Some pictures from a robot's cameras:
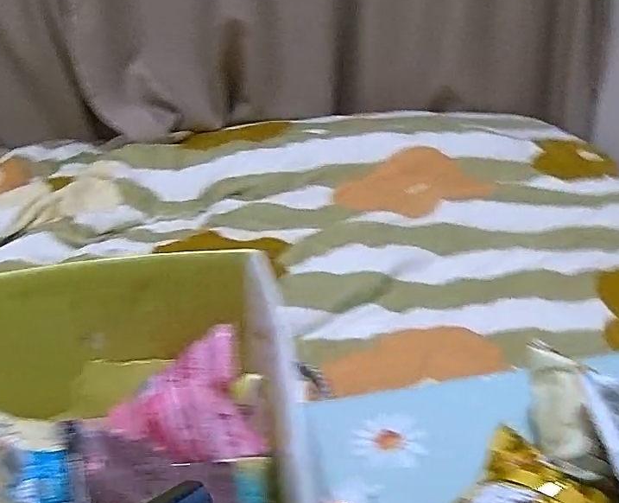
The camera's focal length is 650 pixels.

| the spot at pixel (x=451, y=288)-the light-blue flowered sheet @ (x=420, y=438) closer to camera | The light-blue flowered sheet @ (x=420, y=438) |
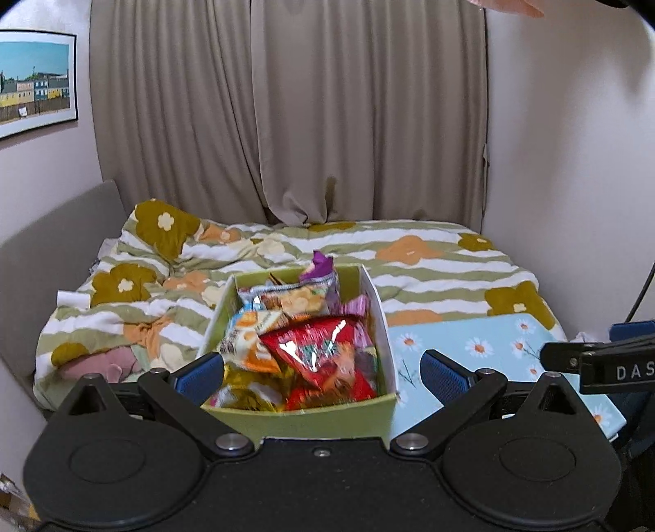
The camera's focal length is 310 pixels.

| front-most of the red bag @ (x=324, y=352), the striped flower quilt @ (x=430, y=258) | The red bag |
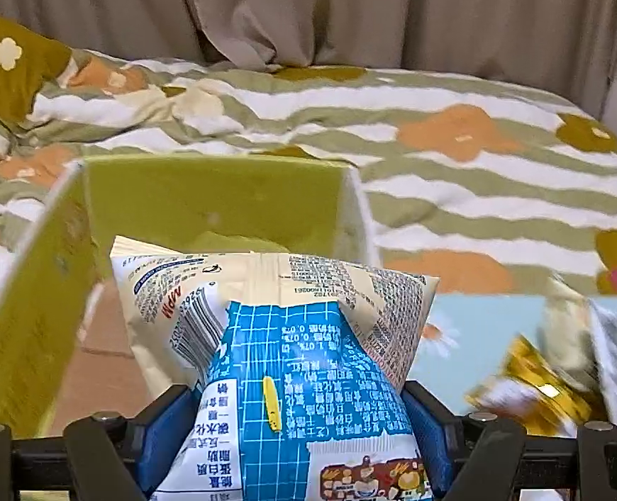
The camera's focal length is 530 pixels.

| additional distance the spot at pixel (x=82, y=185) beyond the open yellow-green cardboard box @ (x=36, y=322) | 7.4 cm |
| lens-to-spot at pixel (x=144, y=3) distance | 122.5 cm |
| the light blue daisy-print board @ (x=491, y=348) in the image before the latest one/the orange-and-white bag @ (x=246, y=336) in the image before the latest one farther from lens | The light blue daisy-print board |
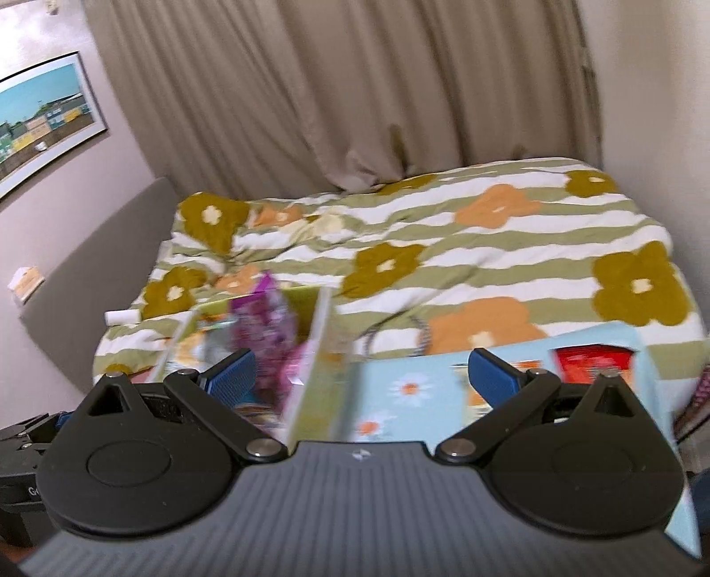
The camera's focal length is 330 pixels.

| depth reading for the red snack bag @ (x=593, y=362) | 31.6 cm |
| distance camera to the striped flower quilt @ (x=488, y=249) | 81.4 cm |
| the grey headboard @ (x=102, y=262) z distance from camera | 106.9 cm |
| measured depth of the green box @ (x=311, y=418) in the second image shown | 30.9 cm |
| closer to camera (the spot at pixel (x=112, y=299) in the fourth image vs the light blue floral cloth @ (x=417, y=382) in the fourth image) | The light blue floral cloth @ (x=417, y=382) in the fourth image |
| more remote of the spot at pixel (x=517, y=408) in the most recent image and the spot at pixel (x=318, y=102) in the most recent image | The spot at pixel (x=318, y=102) in the most recent image |
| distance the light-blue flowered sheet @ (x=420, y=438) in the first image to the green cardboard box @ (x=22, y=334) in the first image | 28.3 cm |
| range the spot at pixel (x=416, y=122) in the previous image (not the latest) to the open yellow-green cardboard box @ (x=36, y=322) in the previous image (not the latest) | 87.1 cm |
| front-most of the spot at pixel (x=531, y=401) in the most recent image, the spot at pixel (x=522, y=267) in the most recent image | The spot at pixel (x=531, y=401) in the most recent image |
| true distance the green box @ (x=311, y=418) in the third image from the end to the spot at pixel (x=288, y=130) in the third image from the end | 126.4 cm |
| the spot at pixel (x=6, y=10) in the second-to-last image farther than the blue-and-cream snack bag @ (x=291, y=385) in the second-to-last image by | 107.0 cm |
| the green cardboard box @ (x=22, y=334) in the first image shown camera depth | 40.2 cm |
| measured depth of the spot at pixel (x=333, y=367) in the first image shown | 73.3 cm |
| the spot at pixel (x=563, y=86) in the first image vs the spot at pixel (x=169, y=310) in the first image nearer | The spot at pixel (x=169, y=310) in the first image |
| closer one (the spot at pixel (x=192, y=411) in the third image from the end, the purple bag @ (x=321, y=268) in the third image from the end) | The spot at pixel (x=192, y=411) in the third image from the end |
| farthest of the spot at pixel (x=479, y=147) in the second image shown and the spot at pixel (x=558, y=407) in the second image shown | The spot at pixel (x=479, y=147) in the second image shown |
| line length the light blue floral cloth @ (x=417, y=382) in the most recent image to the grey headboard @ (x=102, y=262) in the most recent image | 133.5 cm |
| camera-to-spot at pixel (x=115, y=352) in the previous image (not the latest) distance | 39.7 cm |
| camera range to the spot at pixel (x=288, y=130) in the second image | 125.2 cm |
